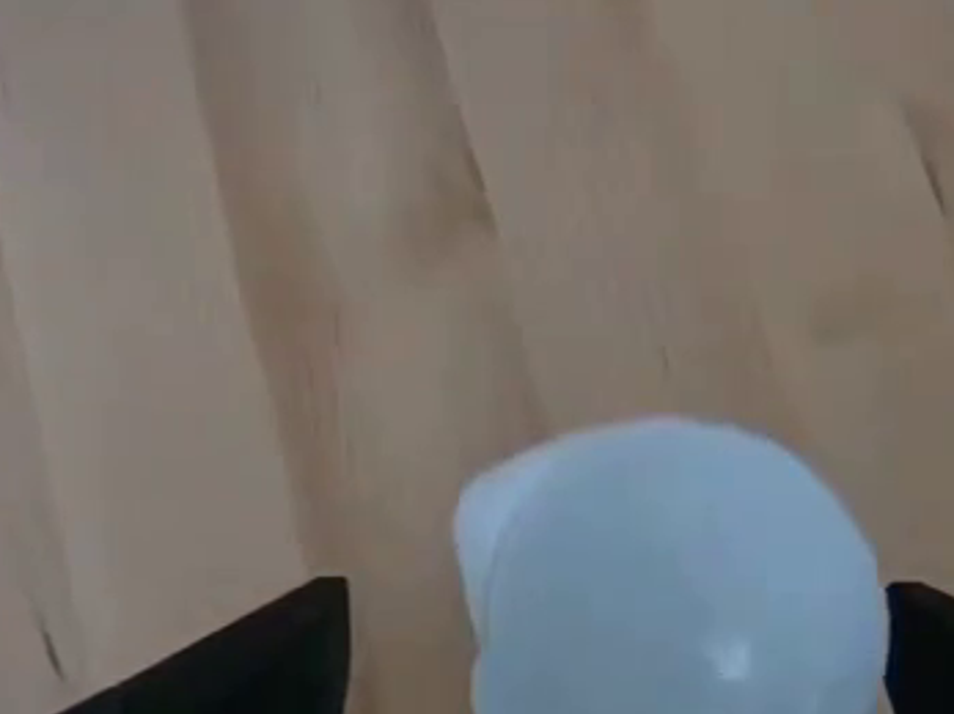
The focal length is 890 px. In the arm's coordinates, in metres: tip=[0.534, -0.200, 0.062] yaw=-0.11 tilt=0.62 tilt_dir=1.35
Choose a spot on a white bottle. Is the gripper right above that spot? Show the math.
White bottle: at (672, 627)
Where the gripper would land: (635, 630)
Gap right in the picture ~ -0.001 m
Gap up in the picture ~ -0.002 m
Picture right, in the arm's axes = (cos(yaw), sin(yaw)) = (cos(-0.11), sin(-0.11)) = (0.994, -0.110)
Picture up, in the arm's axes = (-sin(yaw), cos(yaw)) = (0.110, 0.994)
Move = gap right * picture right + gap up * picture up = -0.001 * (0.994, -0.110) + (-0.002) * (0.110, 0.994) = (-0.001, -0.002) m
Target = tip + move = (0.534, -0.200) + (-0.001, -0.002) = (0.533, -0.202) m
Length of the move = sqrt((-0.001)**2 + (-0.002)**2) = 0.002 m
Lined up (within 0.02 m)? 0.002 < 0.02, so yes
